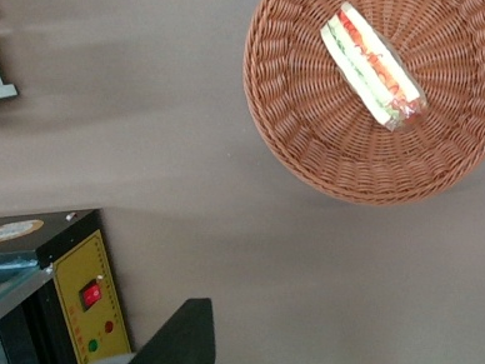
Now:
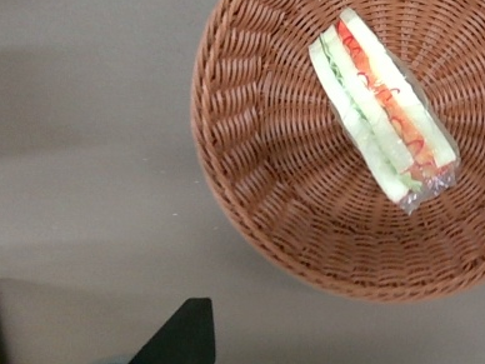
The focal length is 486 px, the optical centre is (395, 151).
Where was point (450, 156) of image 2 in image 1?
[416, 95]
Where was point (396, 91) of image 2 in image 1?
[380, 56]
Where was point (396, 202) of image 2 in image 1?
[383, 124]
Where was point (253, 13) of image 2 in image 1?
[282, 8]
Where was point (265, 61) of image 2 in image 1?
[290, 41]
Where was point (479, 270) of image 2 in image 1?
[444, 179]
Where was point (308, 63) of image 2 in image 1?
[320, 41]
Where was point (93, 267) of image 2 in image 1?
[171, 195]
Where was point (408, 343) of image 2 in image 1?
[400, 242]
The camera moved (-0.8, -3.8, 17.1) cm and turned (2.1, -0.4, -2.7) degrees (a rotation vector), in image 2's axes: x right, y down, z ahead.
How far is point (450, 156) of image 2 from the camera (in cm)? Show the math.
Same point in image 1: (416, 95)
Lens distortion: small
Without the rotation = (416, 95) rotated by (-2.1, 0.4, 2.7) degrees = (422, 114)
Disparity in y = 114 - 156 = -42 px
Pixels from centre = 114 - 151 = -37 px
Depth = (focal length * move down - pixels from centre * move ahead) / disparity = (486 * (-3.8) - (-37) * 17.1) / (-42) = (-1846.8 - (-632.7)) / (-42) = -1214.1 / (-42) = 28.9 cm
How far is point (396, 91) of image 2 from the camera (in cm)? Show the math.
Same point in image 1: (380, 56)
Lens distortion: small
Without the rotation = (380, 56) rotated by (-2.1, 0.4, 2.7) degrees = (388, 74)
Disparity in y = 74 - 91 = -17 px
Pixels from centre = 74 - 151 = -77 px
Depth = (focal length * move down - pixels from centre * move ahead) / disparity = (486 * (-3.8) - (-77) * 17.1) / (-17) = (-1846.8 - (-1316.7)) / (-17) = -530.1 / (-17) = 31.2 cm
